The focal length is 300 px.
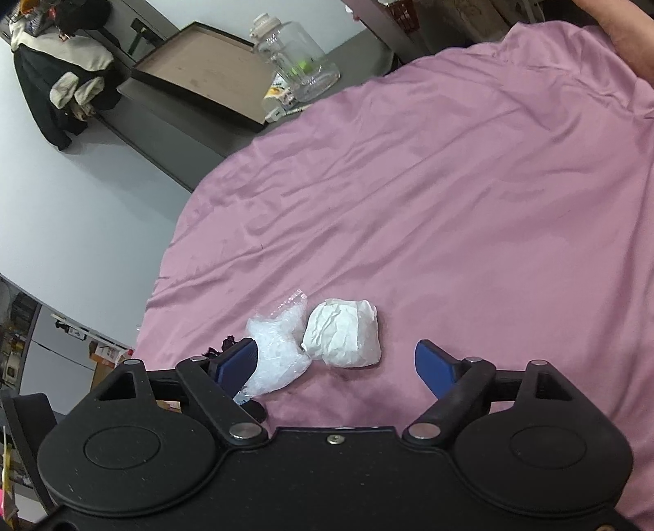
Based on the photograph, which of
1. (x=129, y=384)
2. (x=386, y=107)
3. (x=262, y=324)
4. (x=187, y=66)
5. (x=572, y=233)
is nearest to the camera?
(x=129, y=384)

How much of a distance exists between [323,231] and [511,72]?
0.268 metres

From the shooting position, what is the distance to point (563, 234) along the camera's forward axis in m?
0.151

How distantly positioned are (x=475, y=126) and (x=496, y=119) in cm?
2.0

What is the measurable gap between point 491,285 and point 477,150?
0.395 feet

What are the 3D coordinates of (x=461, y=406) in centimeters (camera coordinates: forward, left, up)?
(6.5, -3.1, -3.3)

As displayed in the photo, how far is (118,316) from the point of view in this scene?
1163 mm

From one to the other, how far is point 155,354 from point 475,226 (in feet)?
1.522

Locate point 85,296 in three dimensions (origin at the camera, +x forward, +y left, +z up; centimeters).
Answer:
(103.5, 114.1, -11.9)

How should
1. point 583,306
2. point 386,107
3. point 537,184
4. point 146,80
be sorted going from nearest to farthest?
point 583,306 → point 537,184 → point 386,107 → point 146,80

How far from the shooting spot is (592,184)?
0.150 metres

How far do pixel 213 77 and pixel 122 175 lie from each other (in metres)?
0.939

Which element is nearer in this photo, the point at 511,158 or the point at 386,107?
the point at 511,158

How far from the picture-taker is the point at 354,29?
27.44 inches

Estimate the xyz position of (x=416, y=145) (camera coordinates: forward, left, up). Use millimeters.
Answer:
(262, -75, 116)

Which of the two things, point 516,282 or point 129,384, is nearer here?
point 129,384

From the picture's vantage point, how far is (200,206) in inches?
21.55

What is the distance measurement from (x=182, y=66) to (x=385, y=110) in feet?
2.250

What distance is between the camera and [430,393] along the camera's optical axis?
156mm

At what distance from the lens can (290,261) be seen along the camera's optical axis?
28.9cm

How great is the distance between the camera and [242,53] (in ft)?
2.459

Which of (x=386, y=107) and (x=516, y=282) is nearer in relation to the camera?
(x=516, y=282)

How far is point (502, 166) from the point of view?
197 mm
